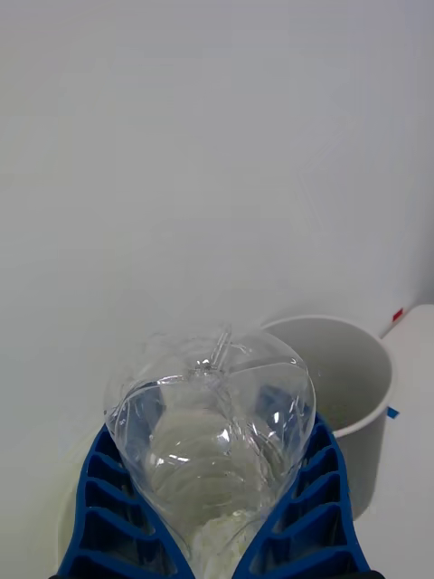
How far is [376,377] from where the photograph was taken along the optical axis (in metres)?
0.44

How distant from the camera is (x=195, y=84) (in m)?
0.36

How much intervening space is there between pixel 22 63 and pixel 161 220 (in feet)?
0.58

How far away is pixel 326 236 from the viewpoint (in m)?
0.56

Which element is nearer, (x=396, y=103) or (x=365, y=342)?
(x=365, y=342)

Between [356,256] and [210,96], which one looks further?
[356,256]

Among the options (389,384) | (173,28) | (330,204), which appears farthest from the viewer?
(330,204)

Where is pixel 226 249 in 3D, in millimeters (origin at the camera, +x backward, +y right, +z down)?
(-452, 14, -53)

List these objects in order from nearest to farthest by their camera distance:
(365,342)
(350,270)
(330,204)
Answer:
1. (365,342)
2. (330,204)
3. (350,270)

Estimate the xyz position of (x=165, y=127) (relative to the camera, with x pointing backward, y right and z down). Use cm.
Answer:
(-35.8, -5.0, -16.6)

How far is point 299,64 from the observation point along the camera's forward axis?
1.421 feet

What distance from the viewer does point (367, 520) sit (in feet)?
1.55

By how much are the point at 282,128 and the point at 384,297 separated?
1.433 ft

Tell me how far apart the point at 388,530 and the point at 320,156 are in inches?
20.11

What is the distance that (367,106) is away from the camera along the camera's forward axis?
0.53m

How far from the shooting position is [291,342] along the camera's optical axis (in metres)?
0.54

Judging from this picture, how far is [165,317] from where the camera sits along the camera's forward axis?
1.386ft

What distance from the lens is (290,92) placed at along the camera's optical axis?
43.8cm

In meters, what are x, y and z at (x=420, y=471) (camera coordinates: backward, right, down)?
(-0.508, 0.297, 0.261)

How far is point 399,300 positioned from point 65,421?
27.11 inches

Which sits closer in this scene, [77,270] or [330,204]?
[77,270]

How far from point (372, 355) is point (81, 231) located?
372mm

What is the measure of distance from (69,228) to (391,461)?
0.55m
